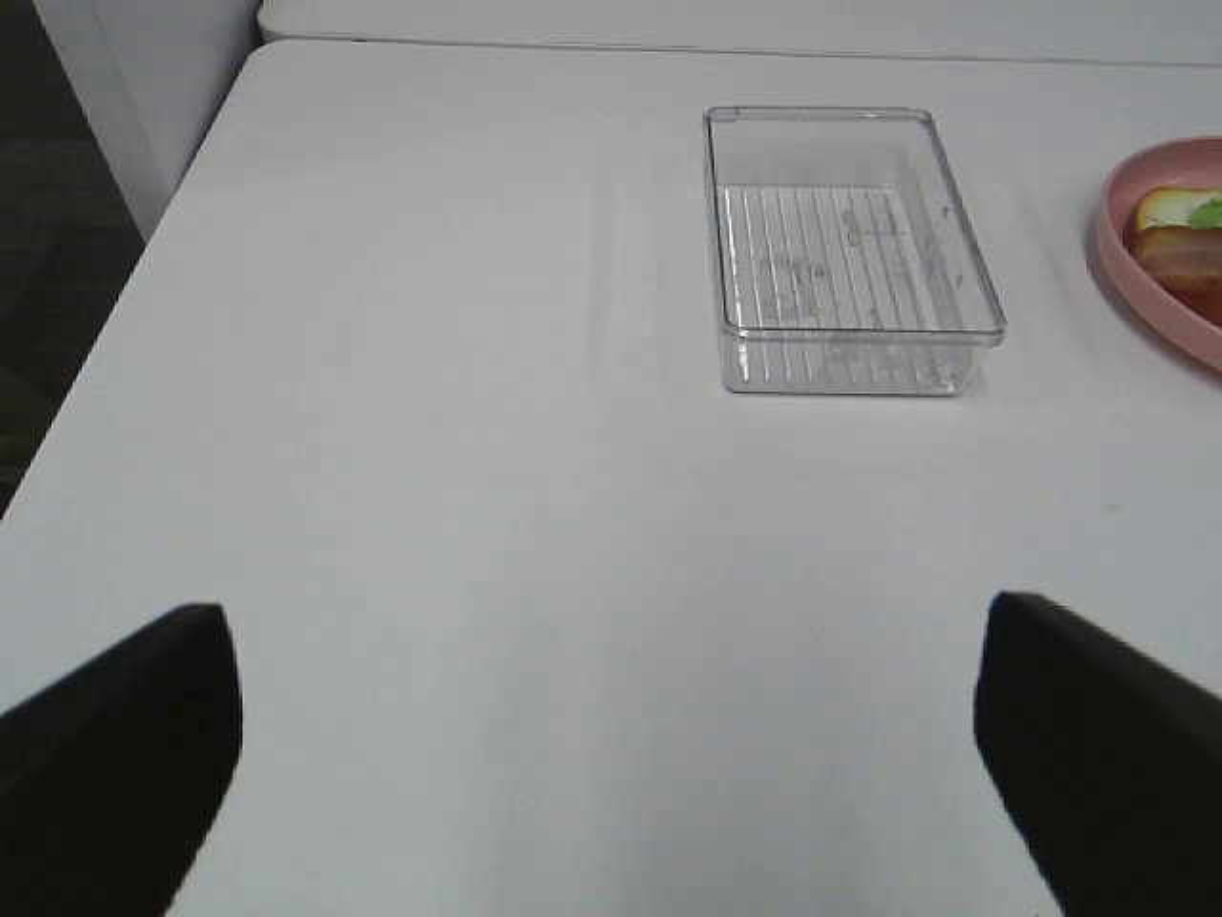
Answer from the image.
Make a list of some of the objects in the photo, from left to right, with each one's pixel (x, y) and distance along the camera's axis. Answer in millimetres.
1. wire dish rack: [848, 258]; 548 mm
2. sandwich: [1177, 232]; 520 mm
3. pink bowl: [1196, 163]; 579 mm

